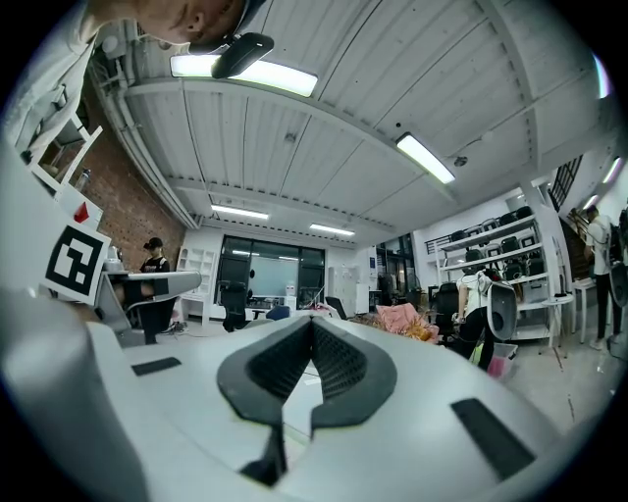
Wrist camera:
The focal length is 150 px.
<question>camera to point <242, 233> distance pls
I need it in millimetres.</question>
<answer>Roughly 4302 mm.</answer>
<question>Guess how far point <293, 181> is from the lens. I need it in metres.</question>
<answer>Maybe 2.462 m.</answer>
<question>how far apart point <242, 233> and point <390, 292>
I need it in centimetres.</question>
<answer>roughly 549.7 cm</answer>
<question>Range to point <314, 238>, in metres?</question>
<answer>5.007 m or so.</answer>
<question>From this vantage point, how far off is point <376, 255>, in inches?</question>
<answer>About 212.8 in.</answer>
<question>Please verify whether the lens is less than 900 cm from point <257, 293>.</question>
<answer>Yes</answer>
